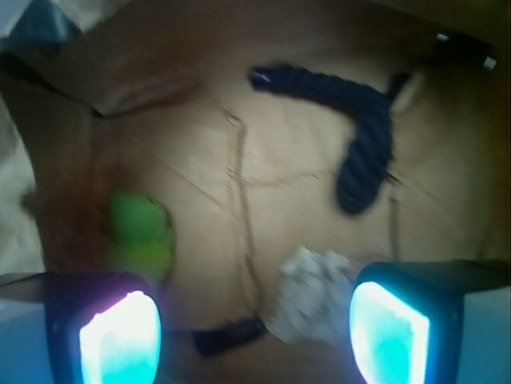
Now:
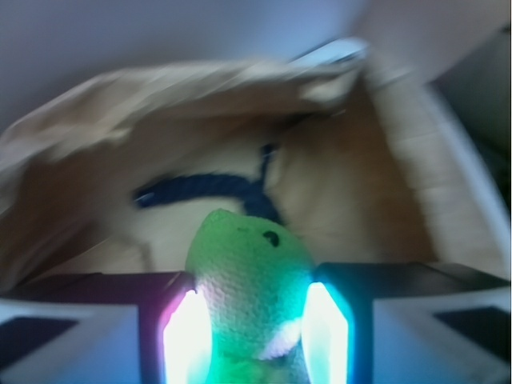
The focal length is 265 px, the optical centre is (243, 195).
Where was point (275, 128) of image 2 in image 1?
[418, 60]
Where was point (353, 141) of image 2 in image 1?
[493, 106]
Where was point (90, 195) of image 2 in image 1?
[212, 53]
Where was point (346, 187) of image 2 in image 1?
[467, 152]
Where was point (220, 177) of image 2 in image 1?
[346, 81]
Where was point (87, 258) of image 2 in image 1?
[183, 117]
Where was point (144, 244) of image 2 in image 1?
[240, 124]
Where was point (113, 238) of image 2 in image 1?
[214, 108]
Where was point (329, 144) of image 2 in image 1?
[467, 99]
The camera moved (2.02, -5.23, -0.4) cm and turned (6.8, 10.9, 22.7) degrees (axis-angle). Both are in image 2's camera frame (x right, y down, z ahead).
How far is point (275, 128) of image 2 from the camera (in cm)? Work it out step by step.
Match in image 1: (418, 60)
Lens distortion: too large to triangulate
Depth ≈ 20.1 cm
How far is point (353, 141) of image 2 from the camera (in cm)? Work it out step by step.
Match in image 1: (493, 106)
Lens distortion: too large to triangulate
Depth ≈ 19.8 cm
